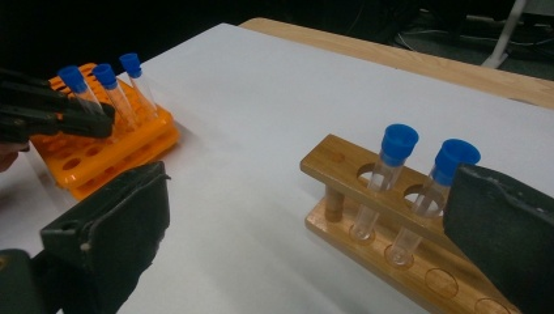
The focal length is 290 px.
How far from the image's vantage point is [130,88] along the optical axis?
1.212 feet

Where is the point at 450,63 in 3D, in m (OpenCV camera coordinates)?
(0.267, -0.143, 0.433)

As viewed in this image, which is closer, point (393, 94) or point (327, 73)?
point (393, 94)

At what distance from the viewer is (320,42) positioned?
1.762 feet

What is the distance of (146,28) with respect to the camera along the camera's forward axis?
1.005 metres

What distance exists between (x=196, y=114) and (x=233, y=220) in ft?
0.614

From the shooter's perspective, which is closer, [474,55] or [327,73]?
[327,73]

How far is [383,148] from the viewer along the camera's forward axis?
15.0cm

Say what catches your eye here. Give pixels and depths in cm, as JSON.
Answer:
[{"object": "varnished wooden rack", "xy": [346, 172], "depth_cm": 17.6}]

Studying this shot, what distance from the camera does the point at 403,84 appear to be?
1.240ft

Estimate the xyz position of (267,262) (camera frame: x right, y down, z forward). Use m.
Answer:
(-0.007, 0.086, 0.231)

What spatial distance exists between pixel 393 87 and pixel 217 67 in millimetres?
284

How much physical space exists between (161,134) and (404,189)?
0.859ft

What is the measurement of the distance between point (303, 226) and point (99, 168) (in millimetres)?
205

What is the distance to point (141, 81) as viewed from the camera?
289mm

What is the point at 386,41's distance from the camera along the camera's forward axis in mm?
1701

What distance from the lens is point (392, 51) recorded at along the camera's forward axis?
48.3cm

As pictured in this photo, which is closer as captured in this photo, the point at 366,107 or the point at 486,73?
the point at 366,107
